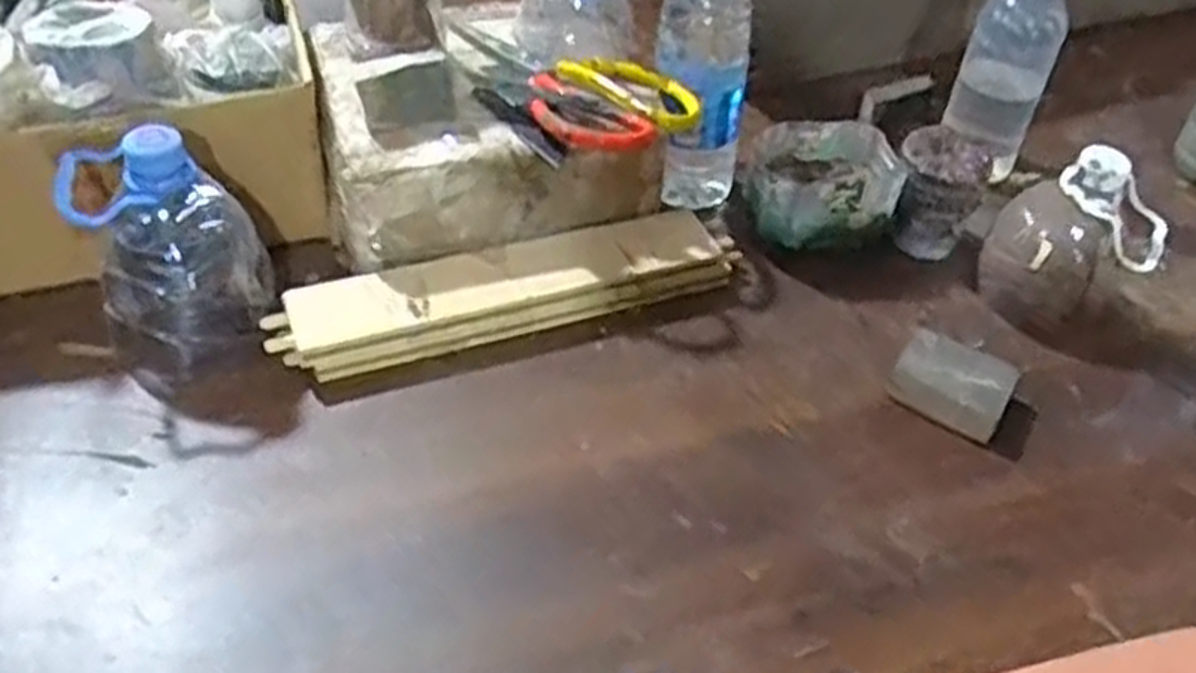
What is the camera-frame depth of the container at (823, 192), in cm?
77.4
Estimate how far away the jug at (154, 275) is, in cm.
62.3
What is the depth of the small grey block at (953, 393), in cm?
67.0
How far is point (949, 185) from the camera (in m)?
0.74
